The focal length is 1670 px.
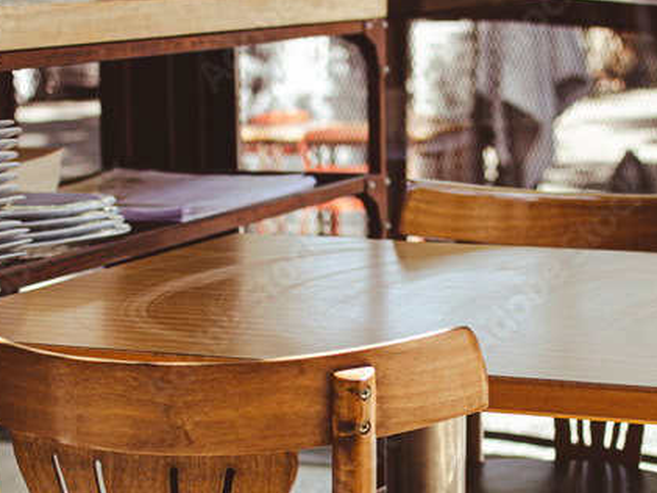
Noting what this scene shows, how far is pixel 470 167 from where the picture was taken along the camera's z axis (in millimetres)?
3154

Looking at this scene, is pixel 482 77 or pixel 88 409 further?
pixel 482 77

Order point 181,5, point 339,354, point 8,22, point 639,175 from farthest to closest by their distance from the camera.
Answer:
point 639,175, point 181,5, point 8,22, point 339,354

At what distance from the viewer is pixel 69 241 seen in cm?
220

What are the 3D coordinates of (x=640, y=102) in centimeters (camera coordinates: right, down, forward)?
(56, -26, 302)

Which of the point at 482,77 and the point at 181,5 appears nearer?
the point at 181,5

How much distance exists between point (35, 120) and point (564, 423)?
6.38ft

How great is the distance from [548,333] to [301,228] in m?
1.67

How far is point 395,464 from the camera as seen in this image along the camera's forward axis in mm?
1854

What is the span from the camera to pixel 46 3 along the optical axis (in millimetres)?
2089

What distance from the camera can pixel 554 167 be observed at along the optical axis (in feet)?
10.2

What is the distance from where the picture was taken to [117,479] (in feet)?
4.52

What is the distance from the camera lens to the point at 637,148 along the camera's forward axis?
3036 mm

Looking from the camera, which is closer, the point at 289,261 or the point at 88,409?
the point at 88,409

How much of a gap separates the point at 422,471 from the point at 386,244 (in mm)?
641

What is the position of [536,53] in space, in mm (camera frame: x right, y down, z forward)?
(382, -354, 3078)

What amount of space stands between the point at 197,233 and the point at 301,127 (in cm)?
87

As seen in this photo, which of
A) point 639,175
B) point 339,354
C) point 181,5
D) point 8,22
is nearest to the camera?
point 339,354

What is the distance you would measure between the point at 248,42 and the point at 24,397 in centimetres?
123

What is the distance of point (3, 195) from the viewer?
2.10 meters

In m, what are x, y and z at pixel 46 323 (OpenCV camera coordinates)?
(-0.31, 0.08, 1.84)

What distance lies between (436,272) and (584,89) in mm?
1012

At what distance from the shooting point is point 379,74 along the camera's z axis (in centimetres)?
293
